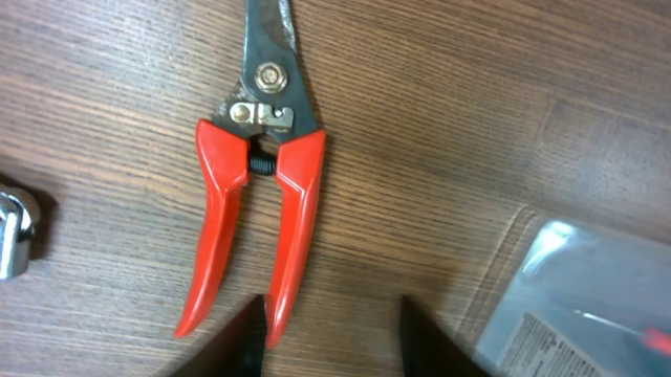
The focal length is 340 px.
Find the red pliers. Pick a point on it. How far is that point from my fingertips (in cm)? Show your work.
Where the fingertips would meet: pixel (333, 310), depth: about 9.5 cm
Red pliers: pixel (266, 109), depth: about 13.2 cm
Ahead = object depth - fingertip depth = 13.2 - 9.5 = 3.7 cm
Right of the fingertips: about -2.6 cm
Down from the fingertips: about -6.5 cm
Straight-line distance = sqrt(ahead^2 + right^2 + down^2) = sqrt(3.7^2 + (-2.6)^2 + (-6.5)^2) = 7.9 cm
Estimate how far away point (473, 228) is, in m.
0.167
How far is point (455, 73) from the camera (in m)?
0.149
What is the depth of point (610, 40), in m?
0.153
